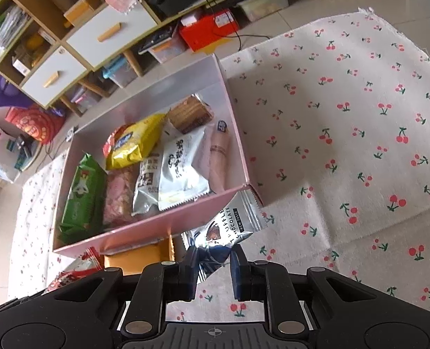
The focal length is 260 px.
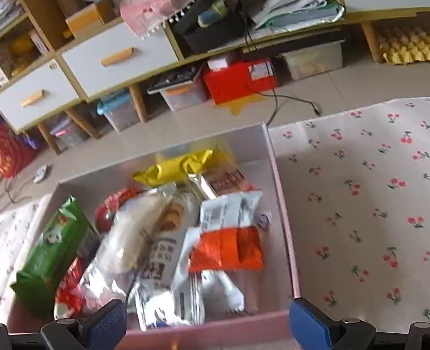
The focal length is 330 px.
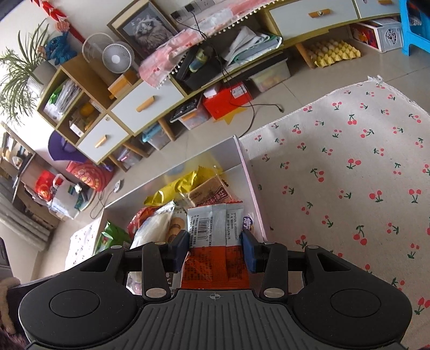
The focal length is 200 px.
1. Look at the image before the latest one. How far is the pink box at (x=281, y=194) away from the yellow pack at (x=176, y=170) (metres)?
0.10 meters
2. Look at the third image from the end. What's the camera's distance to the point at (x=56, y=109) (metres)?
1.23 meters
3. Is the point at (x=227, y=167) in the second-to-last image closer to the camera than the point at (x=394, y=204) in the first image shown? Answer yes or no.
no
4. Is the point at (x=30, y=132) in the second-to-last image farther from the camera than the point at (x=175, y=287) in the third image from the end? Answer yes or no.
yes
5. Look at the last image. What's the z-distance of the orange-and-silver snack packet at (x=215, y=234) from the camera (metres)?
0.13 meters
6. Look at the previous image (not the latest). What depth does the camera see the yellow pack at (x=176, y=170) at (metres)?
0.30 meters
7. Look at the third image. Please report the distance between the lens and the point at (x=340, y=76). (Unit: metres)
0.69 meters
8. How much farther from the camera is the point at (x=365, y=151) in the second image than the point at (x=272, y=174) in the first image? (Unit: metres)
0.07 meters
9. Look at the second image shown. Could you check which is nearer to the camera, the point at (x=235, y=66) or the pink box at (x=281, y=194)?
the pink box at (x=281, y=194)
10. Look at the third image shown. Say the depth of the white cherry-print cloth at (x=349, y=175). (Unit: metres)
0.17 meters
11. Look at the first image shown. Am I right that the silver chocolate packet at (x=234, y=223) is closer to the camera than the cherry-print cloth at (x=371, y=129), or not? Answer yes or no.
yes
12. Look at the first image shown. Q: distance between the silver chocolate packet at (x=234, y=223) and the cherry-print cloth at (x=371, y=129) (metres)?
0.17 meters
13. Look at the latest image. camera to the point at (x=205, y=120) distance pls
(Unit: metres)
1.05 meters
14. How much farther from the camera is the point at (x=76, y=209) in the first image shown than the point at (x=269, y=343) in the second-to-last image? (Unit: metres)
0.06 meters
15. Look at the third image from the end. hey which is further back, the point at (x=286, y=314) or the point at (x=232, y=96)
the point at (x=232, y=96)
